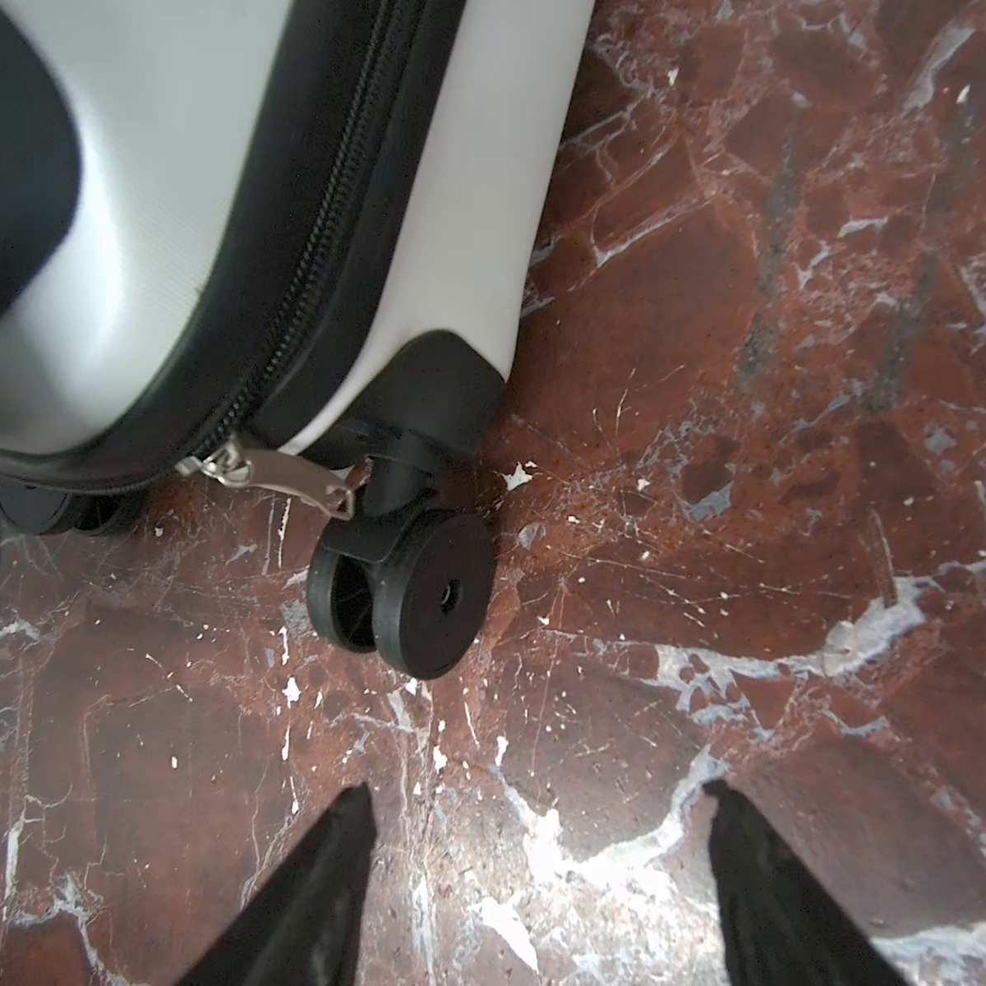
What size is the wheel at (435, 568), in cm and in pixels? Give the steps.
Physical size ≈ 5.2 cm
Opposite edges: (415, 676), (446, 510)
Size in pixels = √((446 − 415)² + (676 − 510)²) = 169 px
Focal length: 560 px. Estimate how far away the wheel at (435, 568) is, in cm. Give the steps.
Depth = focal length × physical size / size in pixels = 560 × 5.2 / 169 = 17.2 cm
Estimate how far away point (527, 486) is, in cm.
22.7
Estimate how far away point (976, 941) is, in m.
0.15
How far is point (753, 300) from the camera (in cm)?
20.3
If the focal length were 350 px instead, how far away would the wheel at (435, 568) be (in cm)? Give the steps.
Depth = focal length × physical size / size in pixels = 350 × 5.2 / 169 = 10.8 cm
